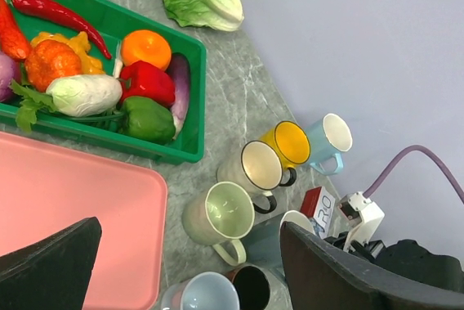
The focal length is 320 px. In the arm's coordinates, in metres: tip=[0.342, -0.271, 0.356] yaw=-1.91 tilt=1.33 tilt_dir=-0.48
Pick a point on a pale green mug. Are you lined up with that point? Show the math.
Pale green mug: at (220, 217)
Where the gripper would land, going straight down: (74, 289)
Error right in the image ≈ 0.219 m
Error up in the image ≈ 0.133 m
Image right, in the arm's axes = (cos(yaw), sin(yaw)) = (cos(-1.91), sin(-1.91)) = (-0.333, -0.943)
Image up, in the arm's axes = (-sin(yaw), cos(yaw)) = (0.943, -0.333)
Move = error right · image right + error up · image up = 0.219 · (-0.333, -0.943) + 0.133 · (0.943, -0.333) = (0.052, -0.251) m
New position = tip + move = (0.342, -0.271) + (0.052, -0.251) = (0.394, -0.522) m
Distance to move = √(0.052² + (-0.251)²) = 0.256 m
Lined up (within 0.02 m)? 0.256 ≥ 0.02, so no
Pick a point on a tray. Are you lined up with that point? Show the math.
Tray: at (15, 190)
Where the gripper would land, going straight down: (74, 289)
Error right in the image ≈ -0.095 m
Error up in the image ≈ 0.120 m
Image right, in the arm's axes = (cos(yaw), sin(yaw)) = (cos(-1.91), sin(-1.91)) = (-0.333, -0.943)
Image up, in the arm's axes = (-sin(yaw), cos(yaw)) = (0.943, -0.333)
Move = error right · image right + error up · image up = -0.095 · (-0.333, -0.943) + 0.120 · (0.943, -0.333) = (0.145, 0.050) m
New position = tip + move = (0.342, -0.271) + (0.145, 0.050) = (0.487, -0.221) m
Distance to move = √(0.145² + 0.050²) = 0.153 m
Lined up (within 0.02 m)? 0.153 ≥ 0.02, so no
